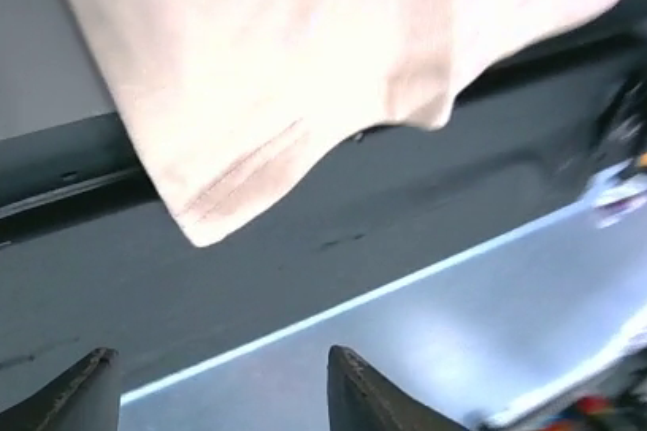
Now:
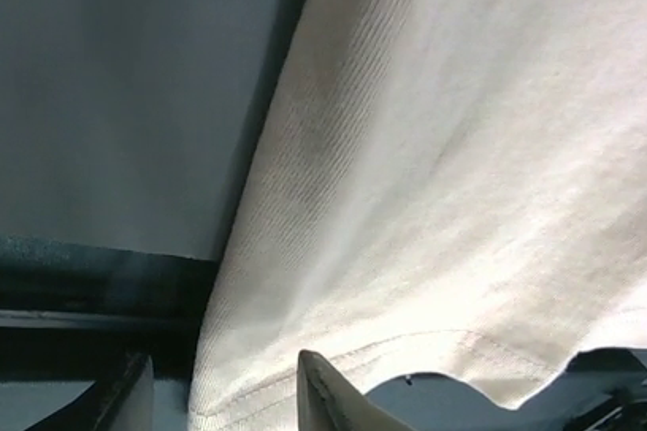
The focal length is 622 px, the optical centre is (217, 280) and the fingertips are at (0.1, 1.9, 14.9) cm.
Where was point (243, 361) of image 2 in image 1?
[185, 168]
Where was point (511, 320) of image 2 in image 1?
[401, 56]
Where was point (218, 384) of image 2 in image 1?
[175, 190]
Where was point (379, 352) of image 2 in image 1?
[306, 126]
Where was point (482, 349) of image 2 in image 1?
[395, 88]
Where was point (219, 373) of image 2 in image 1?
[170, 181]
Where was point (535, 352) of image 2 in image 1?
[428, 73]
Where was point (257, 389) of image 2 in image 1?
[213, 185]
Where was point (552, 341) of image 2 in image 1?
[435, 58]
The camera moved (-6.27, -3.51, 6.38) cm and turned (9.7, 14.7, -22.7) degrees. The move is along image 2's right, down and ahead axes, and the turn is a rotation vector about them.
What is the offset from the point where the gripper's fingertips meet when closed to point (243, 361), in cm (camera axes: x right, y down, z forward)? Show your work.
Same point in image 1: (185, 168)
Lens distortion: small
Without the rotation = (185, 168) rotated by (-9.7, -14.7, 22.7) degrees = (52, 234)
Disparity in x = 52 - 243 = -191 px
Pixels from centre = 52 - 217 = -165 px
Depth = (focal length * move right - pixels from centre * move ahead) / disparity = (622 * (-6.27) - (-165) * 6.38) / (-191) = (-3899.94 - (-1052.7)) / (-191) = -2847.24 / (-191) = 14.9 cm
Right of the camera = (x - centre x) * depth / focal length = (243 - 217) * 14.9 / 622 = 0.6 cm
Down from the camera = (y - centre y) * depth / focal length = (361 - 280) * 14.9 / 622 = 1.9 cm
From the fingertips = (right, down, depth) - fingertips = (0.6, 1.9, 14.9) - (0.1, 1.9, 14.9) = (0.5, 0.0, 0.0) cm
Between the fingers? yes
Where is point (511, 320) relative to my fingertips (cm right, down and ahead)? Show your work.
Same point in image 1: (401, 56)
Lens distortion: small
Without the rotation = (401, 56) rotated by (-9.7, -14.7, 22.7) degrees = (282, 225)
Disparity in x = 282 - 511 = -229 px
Pixels from centre = 282 - 217 = 65 px
Depth = (focal length * move right - pixels from centre * move ahead) / disparity = (622 * (-6.27) - 65 * 6.38) / (-229) = (-3899.94 - 414.7) / (-229) = -4314.64 / (-229) = 18.8 cm
Right of the camera = (x - centre x) * depth / focal length = (511 - 217) * 18.8 / 622 = 8.9 cm
Down from the camera = (y - centre y) * depth / focal length = (320 - 280) * 18.8 / 622 = 1.2 cm
From the fingertips = (right, down, depth) - fingertips = (8.9, 1.2, 18.8) - (0.1, 1.9, 14.9) = (8.8, -0.7, 3.9) cm
Between the fingers? no
